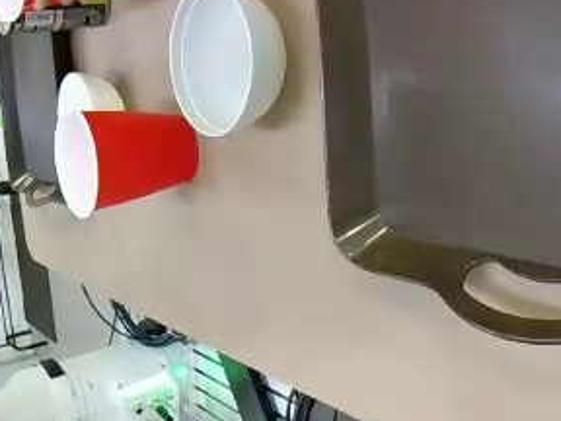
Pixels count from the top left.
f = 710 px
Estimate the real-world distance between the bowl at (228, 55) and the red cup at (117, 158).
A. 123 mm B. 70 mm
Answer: A. 123 mm
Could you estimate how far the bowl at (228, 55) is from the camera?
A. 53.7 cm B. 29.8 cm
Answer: A. 53.7 cm
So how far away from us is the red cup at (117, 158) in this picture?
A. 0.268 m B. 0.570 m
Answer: B. 0.570 m
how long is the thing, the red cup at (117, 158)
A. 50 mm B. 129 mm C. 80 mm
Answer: B. 129 mm
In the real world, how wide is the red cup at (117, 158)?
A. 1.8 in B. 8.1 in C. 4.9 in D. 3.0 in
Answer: D. 3.0 in
